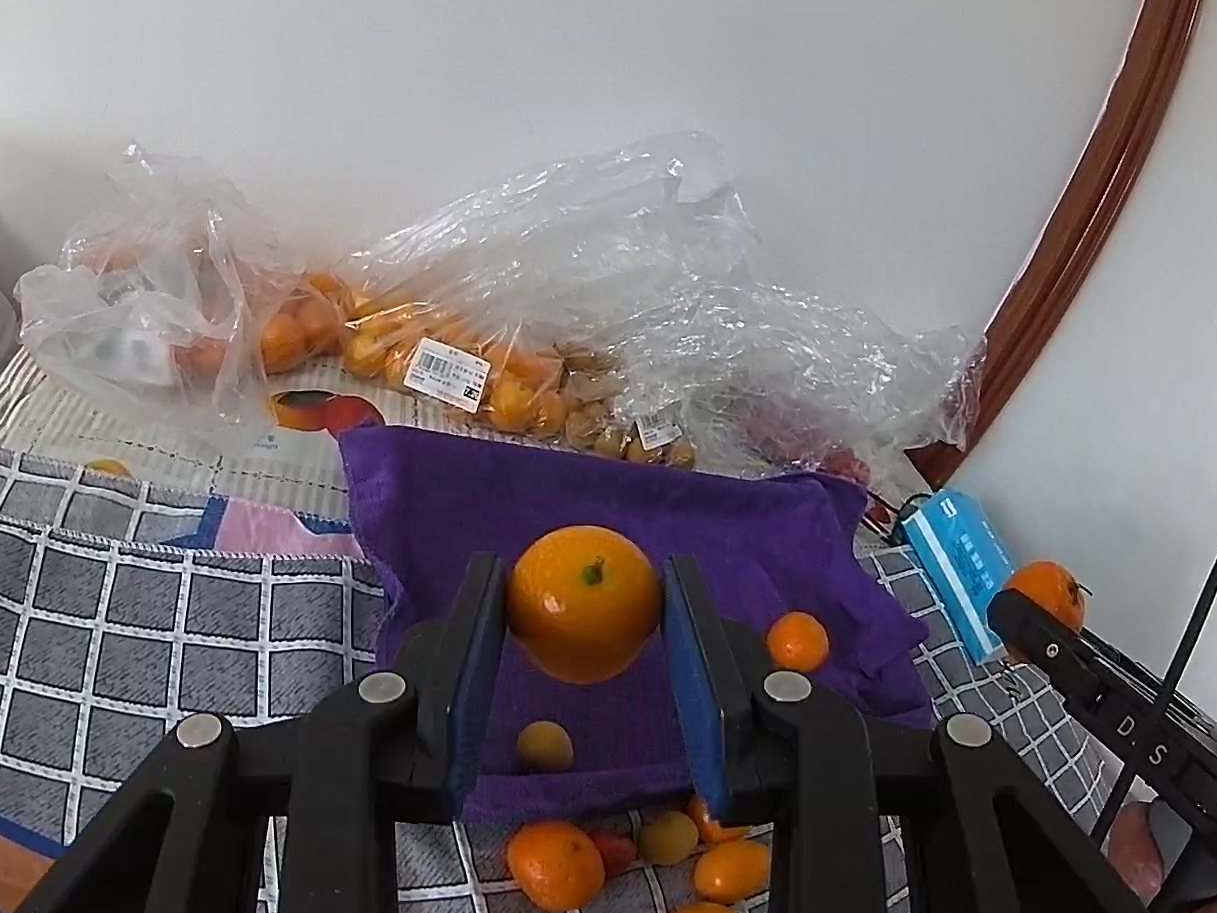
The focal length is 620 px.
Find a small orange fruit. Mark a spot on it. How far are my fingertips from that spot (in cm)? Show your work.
Where the fingertips would meet: at (580, 575), depth ≈ 13.1 cm
Small orange fruit: at (583, 588), depth ≈ 9.8 cm
Ahead = object depth − fingertip depth = 9.8 − 13.1 = -3.3 cm
Right of the fingertips ≈ 0.1 cm
Down from the fingertips ≈ -0.6 cm
Total distance = √(ahead² + right² + down²) = √((-3.3)² + 0.1² + (-0.6)²) = 3.4 cm
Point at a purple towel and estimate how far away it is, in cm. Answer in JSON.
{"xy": [428, 498], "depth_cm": 33.0}
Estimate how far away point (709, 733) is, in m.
0.070
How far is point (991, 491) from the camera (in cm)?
65.5
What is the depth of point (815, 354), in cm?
40.4
